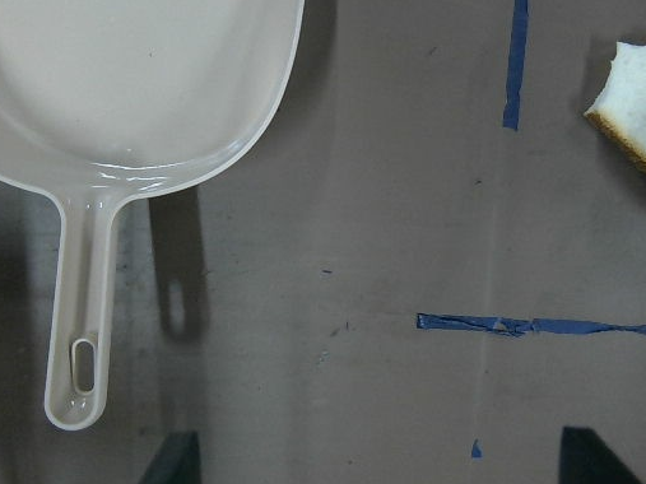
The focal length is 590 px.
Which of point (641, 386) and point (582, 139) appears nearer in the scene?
point (582, 139)

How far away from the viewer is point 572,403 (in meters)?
0.42

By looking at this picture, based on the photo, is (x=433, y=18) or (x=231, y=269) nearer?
(x=433, y=18)

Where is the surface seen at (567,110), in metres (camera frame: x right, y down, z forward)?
(0.162, -0.087, 0.384)

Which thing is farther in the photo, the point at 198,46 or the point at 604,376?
the point at 604,376

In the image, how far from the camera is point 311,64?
0.38m

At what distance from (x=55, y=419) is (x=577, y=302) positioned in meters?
0.34

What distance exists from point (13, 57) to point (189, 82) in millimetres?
115

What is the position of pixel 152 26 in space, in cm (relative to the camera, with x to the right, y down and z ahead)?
(-11.0, -13.9, 37.8)

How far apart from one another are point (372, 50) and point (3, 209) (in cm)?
27.1

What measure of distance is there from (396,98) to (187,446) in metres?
0.29

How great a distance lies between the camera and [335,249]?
1.325ft

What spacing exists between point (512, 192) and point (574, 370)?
13.6cm

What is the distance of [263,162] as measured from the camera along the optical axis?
394 millimetres

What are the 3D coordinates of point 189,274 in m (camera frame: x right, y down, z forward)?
(-0.092, 0.022, 0.409)

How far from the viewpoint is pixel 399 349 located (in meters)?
0.42

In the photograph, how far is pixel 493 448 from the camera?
428 millimetres

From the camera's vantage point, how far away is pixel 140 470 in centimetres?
43.6

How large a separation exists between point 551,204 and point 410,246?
0.10 metres

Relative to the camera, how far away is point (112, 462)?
0.43 m

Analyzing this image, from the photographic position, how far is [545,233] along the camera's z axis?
399 mm
